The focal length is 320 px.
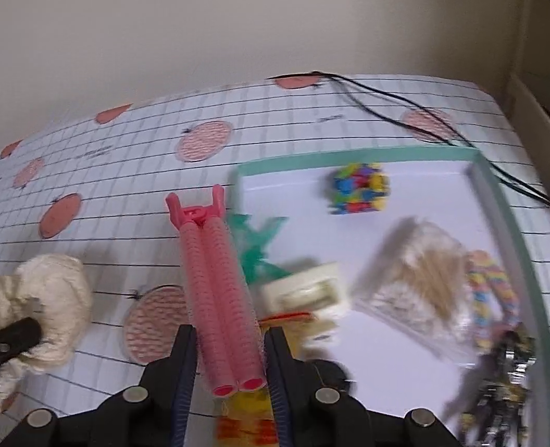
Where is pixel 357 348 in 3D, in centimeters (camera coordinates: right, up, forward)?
(5.8, -8.4, 20.4)

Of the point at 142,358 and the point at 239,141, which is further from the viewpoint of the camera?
the point at 239,141

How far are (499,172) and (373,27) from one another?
9.67 inches

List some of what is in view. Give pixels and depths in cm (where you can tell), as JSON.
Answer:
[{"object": "black cable", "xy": [398, 97]}, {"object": "green-rimmed tray", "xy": [528, 280]}, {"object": "cream clip", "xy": [307, 295], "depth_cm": 20.1}, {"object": "yellow packet", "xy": [247, 436], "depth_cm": 14.2}, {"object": "pink hair curler", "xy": [219, 295], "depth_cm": 12.9}]

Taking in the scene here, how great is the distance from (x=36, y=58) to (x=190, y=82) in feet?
0.94

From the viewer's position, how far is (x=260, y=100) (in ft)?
1.25

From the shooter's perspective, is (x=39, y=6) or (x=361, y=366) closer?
(x=361, y=366)

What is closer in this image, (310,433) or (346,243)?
(310,433)

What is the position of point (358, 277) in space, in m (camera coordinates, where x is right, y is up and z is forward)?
(0.063, -0.040, 0.234)

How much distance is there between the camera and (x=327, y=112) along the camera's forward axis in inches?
13.74

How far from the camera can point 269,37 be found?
15.32 inches

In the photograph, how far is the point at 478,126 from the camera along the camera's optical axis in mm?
314

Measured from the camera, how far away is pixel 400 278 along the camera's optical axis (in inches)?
7.92

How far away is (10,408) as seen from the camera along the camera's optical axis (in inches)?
7.46

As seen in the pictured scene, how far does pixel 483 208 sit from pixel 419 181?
6.8cm

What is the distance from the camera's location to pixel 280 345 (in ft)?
0.33

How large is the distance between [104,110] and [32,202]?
214mm

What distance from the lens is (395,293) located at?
0.651 ft
